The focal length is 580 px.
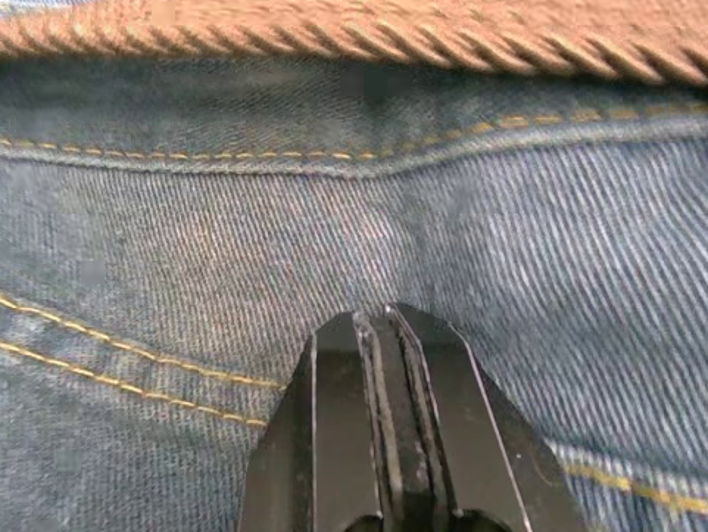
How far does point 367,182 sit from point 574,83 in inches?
1.44

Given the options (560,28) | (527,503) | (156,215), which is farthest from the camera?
(156,215)

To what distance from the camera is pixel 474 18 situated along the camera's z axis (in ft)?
0.27

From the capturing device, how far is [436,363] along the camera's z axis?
0.241ft

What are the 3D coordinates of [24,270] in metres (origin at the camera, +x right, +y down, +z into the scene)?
(-0.064, 0.001, 0.108)

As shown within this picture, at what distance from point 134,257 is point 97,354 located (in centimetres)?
1.9

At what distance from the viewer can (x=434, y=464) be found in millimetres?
63

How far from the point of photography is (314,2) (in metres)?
0.09

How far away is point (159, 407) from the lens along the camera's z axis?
96 millimetres

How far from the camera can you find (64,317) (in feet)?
0.34

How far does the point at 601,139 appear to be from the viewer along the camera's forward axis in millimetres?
85

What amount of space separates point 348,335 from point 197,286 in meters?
0.04

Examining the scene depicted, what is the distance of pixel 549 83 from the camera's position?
8.7cm

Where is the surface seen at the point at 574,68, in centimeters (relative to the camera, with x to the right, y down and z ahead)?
(3.1, -2.8, 8.2)

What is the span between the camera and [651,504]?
0.251ft

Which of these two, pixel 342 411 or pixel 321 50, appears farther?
pixel 321 50

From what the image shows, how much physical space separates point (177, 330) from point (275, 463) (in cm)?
4.6

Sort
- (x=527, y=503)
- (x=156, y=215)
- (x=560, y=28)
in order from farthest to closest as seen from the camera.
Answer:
(x=156, y=215)
(x=560, y=28)
(x=527, y=503)

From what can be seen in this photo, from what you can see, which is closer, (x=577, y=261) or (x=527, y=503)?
(x=527, y=503)

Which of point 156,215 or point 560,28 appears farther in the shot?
point 156,215

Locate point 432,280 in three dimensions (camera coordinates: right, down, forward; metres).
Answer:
(0.013, 0.002, 0.094)

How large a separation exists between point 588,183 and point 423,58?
0.099 feet

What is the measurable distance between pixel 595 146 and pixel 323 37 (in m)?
0.04
